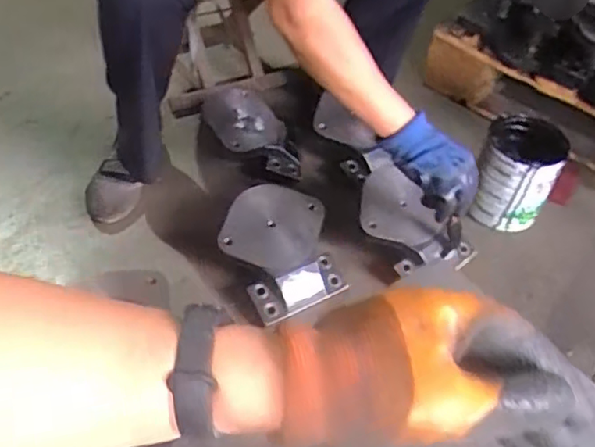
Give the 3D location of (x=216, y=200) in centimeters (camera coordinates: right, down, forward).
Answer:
(-13.4, -3.8, 100.3)

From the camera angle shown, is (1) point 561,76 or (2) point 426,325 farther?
(1) point 561,76

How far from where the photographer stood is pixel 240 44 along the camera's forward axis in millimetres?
1210

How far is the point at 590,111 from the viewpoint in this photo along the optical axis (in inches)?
42.88

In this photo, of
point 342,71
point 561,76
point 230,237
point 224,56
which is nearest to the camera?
point 342,71

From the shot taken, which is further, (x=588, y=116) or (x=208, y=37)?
(x=208, y=37)

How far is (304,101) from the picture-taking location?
123.5 cm

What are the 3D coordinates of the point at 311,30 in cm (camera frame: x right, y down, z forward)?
(1.7, -22.6, 71.1)

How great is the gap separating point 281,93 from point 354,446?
1069 millimetres

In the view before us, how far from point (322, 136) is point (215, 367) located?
858 millimetres

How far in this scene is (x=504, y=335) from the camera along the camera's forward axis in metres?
0.28

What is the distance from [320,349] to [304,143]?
0.88 meters

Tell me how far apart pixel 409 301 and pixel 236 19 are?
1074mm

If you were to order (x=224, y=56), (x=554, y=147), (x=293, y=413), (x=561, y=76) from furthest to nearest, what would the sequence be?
(x=224, y=56) → (x=561, y=76) → (x=554, y=147) → (x=293, y=413)

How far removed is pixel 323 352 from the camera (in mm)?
264

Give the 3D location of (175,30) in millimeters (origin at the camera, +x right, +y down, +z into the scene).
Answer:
(-162, -255, 804)

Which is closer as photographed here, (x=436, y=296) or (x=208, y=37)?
(x=436, y=296)

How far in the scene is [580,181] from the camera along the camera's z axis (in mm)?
1094

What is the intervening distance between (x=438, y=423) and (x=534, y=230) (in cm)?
85.0

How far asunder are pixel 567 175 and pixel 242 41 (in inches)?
26.38

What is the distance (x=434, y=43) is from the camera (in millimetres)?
1216

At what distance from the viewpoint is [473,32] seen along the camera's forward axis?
1.15 m

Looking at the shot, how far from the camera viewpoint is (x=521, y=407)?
0.26 metres
